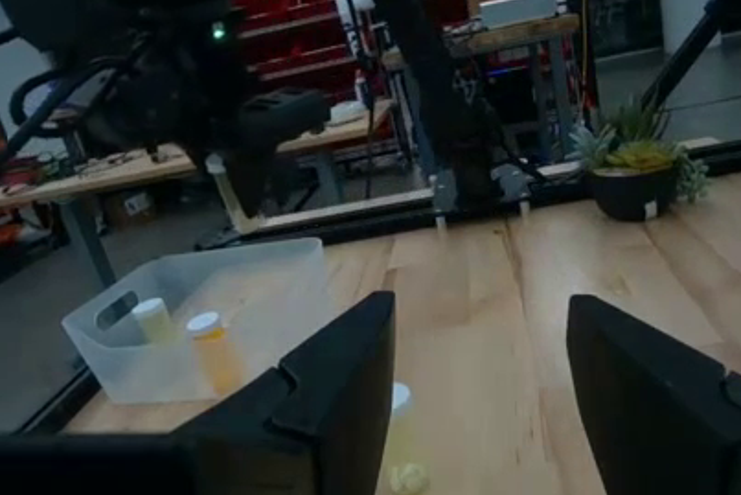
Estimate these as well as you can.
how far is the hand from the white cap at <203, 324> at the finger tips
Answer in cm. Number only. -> 40.8
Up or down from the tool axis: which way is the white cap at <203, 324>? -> down
